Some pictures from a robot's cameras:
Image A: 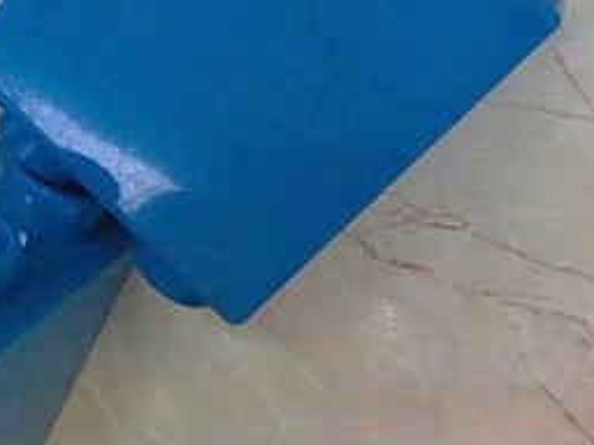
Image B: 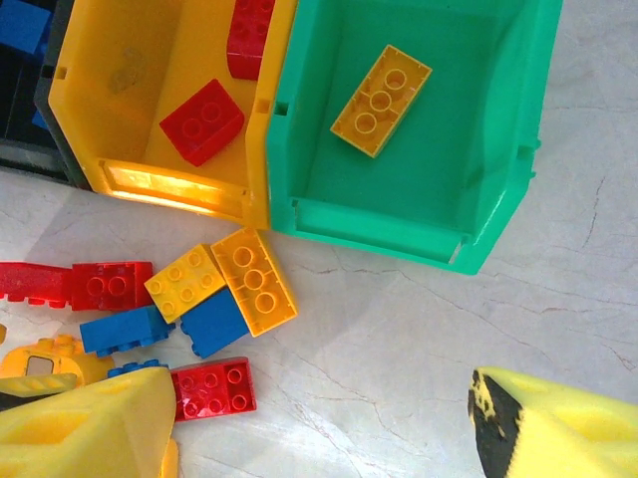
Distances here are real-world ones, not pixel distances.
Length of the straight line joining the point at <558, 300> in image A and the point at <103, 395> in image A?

5.2 centimetres.

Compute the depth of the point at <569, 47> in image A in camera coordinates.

8.0 centimetres.

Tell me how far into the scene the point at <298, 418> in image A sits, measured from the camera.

10.0 centimetres.

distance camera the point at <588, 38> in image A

7.9 centimetres.

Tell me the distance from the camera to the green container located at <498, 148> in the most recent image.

19.1 centimetres.

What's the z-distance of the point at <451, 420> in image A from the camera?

9.5 centimetres.

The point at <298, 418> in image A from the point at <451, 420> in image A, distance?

1.7 centimetres.

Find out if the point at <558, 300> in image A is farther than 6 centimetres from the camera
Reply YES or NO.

YES.

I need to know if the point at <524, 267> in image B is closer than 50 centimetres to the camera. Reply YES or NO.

YES.

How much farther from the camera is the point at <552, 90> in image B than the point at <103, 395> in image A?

14.0 centimetres.

